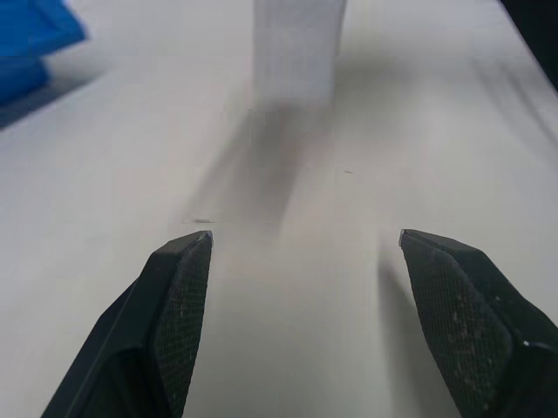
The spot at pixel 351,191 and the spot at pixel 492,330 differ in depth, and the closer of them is the spot at pixel 492,330.
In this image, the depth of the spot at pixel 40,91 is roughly 20.8 cm.
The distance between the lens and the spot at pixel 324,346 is 9.9 cm.
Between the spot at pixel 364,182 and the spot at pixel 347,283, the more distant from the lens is the spot at pixel 364,182.
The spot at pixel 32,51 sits 16.1 cm from the camera.
